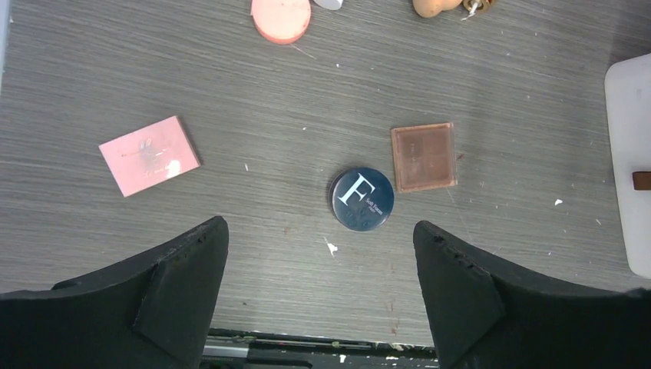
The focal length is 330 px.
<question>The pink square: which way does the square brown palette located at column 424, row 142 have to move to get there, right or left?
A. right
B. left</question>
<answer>B</answer>
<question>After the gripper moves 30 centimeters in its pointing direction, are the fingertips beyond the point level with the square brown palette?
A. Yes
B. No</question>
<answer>A</answer>
